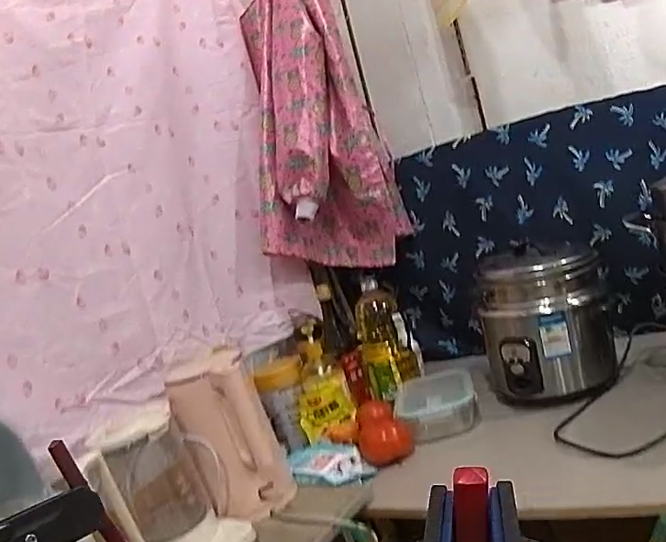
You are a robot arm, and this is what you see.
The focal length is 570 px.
- Quick one: depth of the spot at (84, 239)? Roughly is fine.
- 93 cm
- Is the distance from the camera to the spot at (521, 217) smaller than the distance from the camera to the spot at (144, 438)?
- no
- From this vantage point, how far off is the spot at (364, 207)? Roughly is fine.
- 127 cm
